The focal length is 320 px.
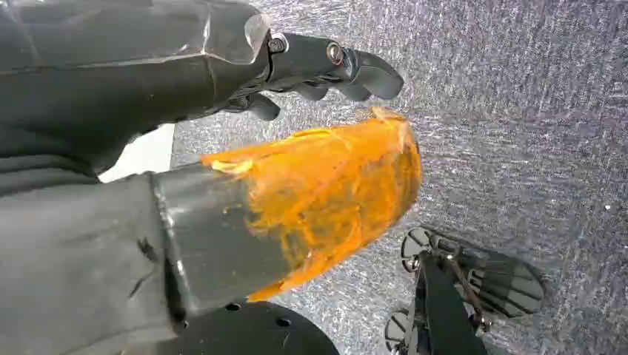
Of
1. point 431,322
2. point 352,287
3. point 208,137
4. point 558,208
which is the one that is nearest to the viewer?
point 431,322

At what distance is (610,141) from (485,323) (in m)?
0.300

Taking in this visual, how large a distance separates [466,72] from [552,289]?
35.7 centimetres

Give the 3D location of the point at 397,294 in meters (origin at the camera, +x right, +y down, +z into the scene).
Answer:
(0.152, 0.226, 0.618)

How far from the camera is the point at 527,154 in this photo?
1.538 ft

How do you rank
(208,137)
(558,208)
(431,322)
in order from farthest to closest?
(208,137) > (558,208) > (431,322)

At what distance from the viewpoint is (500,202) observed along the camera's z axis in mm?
494

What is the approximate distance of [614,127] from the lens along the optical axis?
0.408 meters

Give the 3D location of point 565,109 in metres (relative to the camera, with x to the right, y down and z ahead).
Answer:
(0.344, -0.098, 0.439)

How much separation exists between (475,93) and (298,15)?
47.3 cm

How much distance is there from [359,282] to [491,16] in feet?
1.788

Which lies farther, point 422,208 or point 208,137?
point 208,137

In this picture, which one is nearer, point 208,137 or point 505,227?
point 505,227

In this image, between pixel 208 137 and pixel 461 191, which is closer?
pixel 461 191

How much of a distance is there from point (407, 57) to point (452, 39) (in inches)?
3.22

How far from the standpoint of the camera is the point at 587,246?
42.6 centimetres

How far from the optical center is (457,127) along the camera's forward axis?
0.535 metres

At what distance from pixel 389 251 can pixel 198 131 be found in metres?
0.792

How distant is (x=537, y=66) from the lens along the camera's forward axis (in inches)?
18.09

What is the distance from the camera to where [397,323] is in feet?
1.984

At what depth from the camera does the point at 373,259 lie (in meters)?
0.652

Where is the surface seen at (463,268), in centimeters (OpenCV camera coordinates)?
(23.2, 14.3, 50.8)

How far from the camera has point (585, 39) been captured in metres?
0.424
